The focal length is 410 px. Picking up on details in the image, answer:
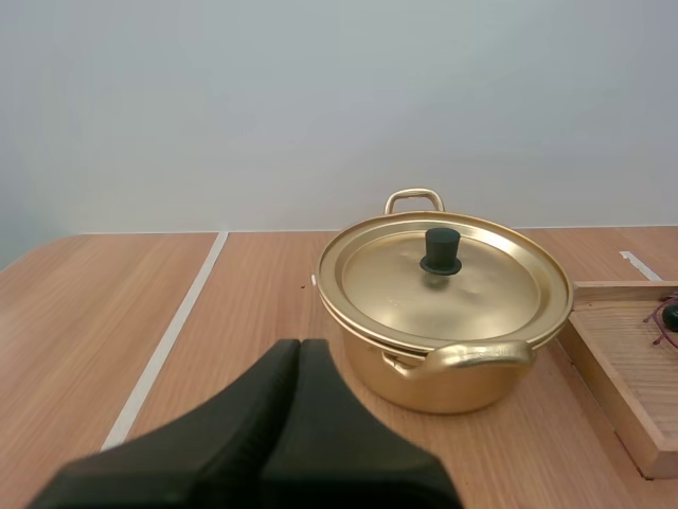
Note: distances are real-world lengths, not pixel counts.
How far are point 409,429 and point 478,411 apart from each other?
49 millimetres

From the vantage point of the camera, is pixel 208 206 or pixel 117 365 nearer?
pixel 117 365

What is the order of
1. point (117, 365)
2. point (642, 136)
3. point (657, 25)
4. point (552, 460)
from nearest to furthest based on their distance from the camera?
point (552, 460), point (117, 365), point (657, 25), point (642, 136)

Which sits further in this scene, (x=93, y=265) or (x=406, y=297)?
(x=93, y=265)

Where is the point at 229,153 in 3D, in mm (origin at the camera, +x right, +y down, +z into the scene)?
(-129, -110, 452)

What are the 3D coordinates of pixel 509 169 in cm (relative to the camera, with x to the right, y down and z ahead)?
(18.2, -9.5, 46.0)

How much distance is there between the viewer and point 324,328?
1.130ft

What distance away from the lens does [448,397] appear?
24.6cm

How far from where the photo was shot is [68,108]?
0.426 m

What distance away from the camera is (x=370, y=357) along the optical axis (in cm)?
25.2

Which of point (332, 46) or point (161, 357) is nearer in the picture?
point (161, 357)

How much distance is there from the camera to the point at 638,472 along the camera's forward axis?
0.762 ft

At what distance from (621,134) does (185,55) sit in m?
0.459

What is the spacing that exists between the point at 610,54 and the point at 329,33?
27.5 centimetres

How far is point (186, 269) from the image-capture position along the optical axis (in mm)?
425

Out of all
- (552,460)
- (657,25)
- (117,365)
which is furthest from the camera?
(657,25)

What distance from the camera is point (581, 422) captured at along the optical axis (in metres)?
0.262

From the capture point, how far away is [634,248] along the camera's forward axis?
0.449 m

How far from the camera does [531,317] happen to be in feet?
0.788

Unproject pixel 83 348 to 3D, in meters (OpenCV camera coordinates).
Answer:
(-0.210, 0.076, 0.325)

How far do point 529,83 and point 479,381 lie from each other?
32.2 centimetres

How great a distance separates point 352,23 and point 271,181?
0.599 feet

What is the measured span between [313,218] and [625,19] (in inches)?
14.47
